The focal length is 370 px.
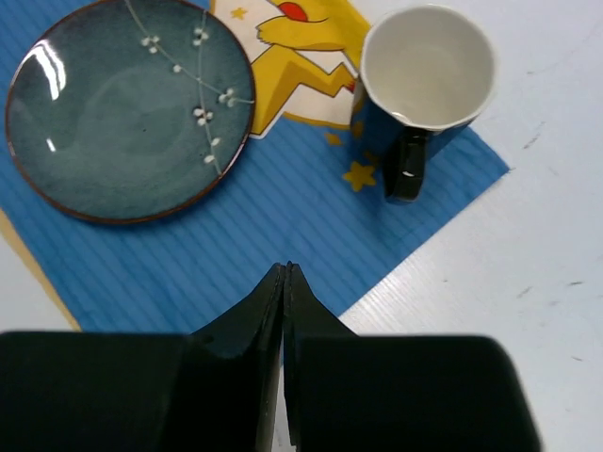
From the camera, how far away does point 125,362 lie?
0.032 m

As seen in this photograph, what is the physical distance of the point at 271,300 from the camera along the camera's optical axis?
10.3 centimetres

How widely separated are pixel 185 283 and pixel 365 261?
149 mm

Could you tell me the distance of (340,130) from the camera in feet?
1.079

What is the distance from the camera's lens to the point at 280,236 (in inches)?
12.23

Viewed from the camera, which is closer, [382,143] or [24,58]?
[382,143]

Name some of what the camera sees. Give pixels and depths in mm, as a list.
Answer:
- mug (429, 79): 236 mm

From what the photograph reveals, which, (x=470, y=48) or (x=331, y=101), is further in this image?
(x=331, y=101)

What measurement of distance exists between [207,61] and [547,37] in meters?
0.320

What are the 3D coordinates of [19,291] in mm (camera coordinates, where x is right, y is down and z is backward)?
(-237, 50, -306)

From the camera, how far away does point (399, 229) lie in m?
0.310

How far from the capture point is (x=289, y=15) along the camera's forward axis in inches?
13.82

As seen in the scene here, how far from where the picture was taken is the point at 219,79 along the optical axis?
0.326 metres

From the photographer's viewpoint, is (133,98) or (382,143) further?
(133,98)

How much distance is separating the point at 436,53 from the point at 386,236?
14.1 centimetres

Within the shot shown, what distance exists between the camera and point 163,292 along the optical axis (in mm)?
301

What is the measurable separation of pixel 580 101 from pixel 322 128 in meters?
0.239

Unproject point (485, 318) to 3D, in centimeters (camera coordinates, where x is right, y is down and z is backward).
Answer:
(15.0, 7.1, -29.9)
